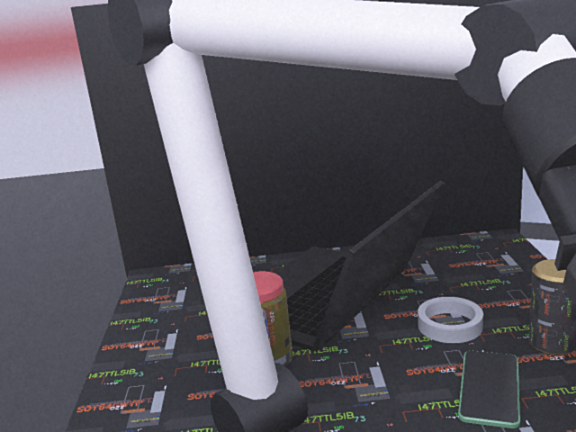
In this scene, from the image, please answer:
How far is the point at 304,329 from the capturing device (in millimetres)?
975

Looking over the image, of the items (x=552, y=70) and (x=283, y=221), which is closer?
(x=552, y=70)

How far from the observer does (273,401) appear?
2.152ft

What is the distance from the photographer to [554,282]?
0.83 m

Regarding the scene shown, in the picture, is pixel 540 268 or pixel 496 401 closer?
pixel 496 401

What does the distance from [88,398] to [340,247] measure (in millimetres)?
595

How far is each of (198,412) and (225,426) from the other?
0.17 meters

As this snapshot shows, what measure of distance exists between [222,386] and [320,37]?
1.799 ft

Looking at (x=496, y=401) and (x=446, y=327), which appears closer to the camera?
(x=496, y=401)

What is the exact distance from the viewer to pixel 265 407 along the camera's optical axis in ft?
2.13

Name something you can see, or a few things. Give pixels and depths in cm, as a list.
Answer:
- phone [490, 390]: 80.6 cm
- laptop [355, 277]: 89.9 cm
- can [552, 311]: 85.0 cm

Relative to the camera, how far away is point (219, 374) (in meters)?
0.91

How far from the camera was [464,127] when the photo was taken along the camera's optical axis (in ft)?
3.97

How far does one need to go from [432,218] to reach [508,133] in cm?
86.2

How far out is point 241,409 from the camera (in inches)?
25.19

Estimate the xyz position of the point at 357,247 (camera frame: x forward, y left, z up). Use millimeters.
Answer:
(837, -94, -43)

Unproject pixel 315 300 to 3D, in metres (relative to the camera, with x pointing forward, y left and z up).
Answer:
(1.061, -0.047, -0.144)

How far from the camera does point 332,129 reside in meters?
1.20
